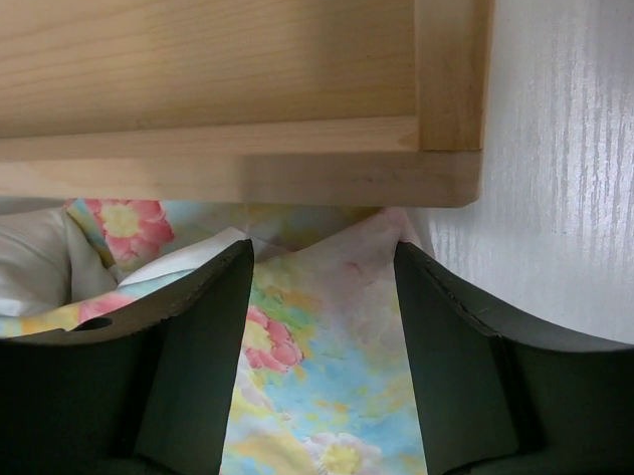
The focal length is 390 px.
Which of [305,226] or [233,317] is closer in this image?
[233,317]

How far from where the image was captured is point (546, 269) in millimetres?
165

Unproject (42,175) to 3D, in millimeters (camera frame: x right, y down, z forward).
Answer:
(-112, -25, 163)

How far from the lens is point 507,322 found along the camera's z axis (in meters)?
0.080

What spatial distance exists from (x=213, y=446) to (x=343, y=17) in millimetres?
151

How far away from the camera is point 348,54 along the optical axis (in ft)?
0.503

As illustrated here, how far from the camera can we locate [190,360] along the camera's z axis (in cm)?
9.3

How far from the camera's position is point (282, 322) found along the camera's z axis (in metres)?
0.180

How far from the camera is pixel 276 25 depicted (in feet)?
0.520

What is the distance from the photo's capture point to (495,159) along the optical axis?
0.154m

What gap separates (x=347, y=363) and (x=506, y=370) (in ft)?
0.393

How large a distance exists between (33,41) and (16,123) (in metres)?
0.050

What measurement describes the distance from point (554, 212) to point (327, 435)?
155 mm

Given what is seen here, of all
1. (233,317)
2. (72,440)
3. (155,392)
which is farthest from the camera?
(233,317)

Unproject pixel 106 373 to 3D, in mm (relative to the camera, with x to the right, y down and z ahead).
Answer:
(-31, 20, 59)

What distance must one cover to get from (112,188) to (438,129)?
0.119 m

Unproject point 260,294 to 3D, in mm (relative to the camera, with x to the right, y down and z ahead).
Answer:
(-26, 25, 177)

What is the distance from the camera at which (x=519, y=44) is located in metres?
0.137

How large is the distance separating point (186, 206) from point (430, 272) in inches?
4.31

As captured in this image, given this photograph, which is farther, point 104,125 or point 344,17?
point 104,125

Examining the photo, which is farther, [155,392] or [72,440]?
[155,392]

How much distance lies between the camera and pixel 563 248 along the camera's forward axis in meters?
0.160

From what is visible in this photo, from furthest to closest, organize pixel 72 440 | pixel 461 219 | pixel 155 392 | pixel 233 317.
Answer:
pixel 461 219 → pixel 233 317 → pixel 155 392 → pixel 72 440
